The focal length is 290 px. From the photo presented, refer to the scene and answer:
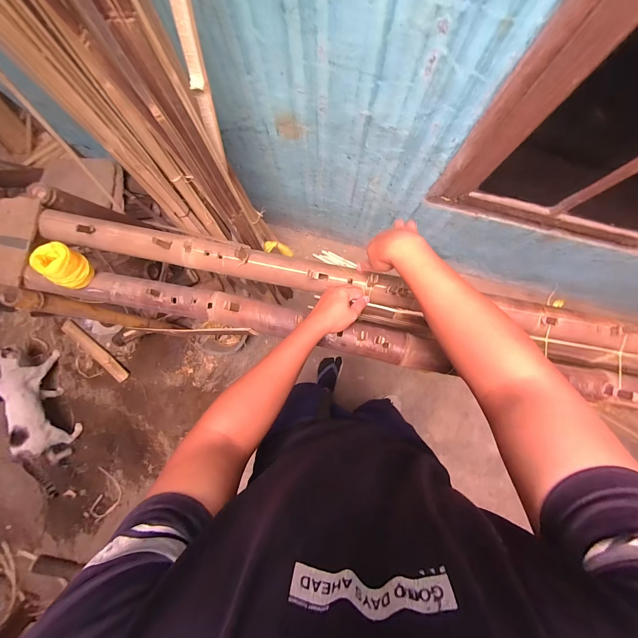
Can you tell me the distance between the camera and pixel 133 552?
0.22 metres

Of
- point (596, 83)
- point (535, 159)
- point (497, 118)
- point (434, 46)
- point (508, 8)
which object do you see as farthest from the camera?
point (535, 159)

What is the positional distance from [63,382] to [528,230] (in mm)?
2121

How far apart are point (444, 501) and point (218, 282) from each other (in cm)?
139.9

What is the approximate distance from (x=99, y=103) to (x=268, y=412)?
26.35 inches

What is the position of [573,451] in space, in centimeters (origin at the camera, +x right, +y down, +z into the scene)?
(21.1, 11.0, 23.8)

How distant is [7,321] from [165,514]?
2.02 metres

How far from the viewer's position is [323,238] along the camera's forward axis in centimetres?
149.4

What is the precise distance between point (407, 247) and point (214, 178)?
0.47 meters

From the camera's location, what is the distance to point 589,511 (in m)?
0.20

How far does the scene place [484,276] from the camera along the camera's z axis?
1352mm

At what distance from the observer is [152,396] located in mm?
1470

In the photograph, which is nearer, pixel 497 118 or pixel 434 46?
pixel 434 46

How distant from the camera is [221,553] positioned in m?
0.21

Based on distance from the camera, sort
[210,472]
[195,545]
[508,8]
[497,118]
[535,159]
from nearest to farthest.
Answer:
[195,545] < [210,472] < [508,8] < [497,118] < [535,159]

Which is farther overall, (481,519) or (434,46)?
(434,46)

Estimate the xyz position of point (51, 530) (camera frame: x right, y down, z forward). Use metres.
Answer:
(-1.262, 0.997, 1.348)

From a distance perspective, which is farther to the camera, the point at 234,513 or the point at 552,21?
the point at 552,21

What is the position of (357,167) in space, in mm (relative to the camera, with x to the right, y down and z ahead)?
(110, -439, 826)

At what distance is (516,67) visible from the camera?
0.46 meters

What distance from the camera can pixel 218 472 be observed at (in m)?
0.33

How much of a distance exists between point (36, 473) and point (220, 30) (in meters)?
1.68

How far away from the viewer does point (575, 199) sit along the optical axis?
0.71 m
